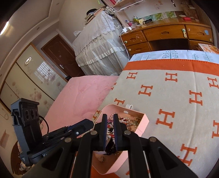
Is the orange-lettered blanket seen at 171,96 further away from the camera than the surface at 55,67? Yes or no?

no

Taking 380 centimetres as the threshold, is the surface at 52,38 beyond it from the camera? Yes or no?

no

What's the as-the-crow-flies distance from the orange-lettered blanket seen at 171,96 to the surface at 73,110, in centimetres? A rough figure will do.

82 centimetres or so.

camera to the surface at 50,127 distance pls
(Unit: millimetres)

I'd estimate 933 millimetres.

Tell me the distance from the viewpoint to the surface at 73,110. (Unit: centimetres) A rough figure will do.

78 centimetres or so.

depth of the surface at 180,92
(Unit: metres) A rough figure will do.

Estimated at 0.18 metres.

